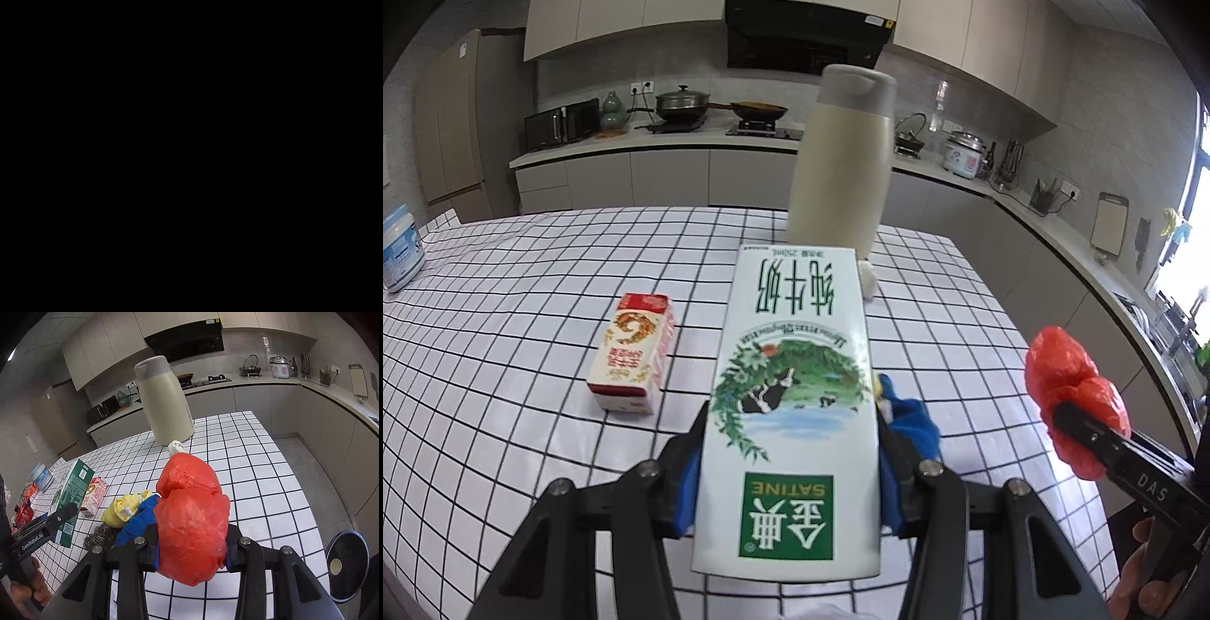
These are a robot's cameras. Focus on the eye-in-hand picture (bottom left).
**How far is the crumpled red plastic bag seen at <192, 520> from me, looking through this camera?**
Measured from the camera, the crumpled red plastic bag seen at <192, 520> is 7.8 centimeters away.

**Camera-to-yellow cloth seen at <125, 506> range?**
The distance from the camera to the yellow cloth seen at <125, 506> is 21.5 centimeters.

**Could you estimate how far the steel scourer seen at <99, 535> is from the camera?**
The camera is separated from the steel scourer seen at <99, 535> by 20.5 centimeters.

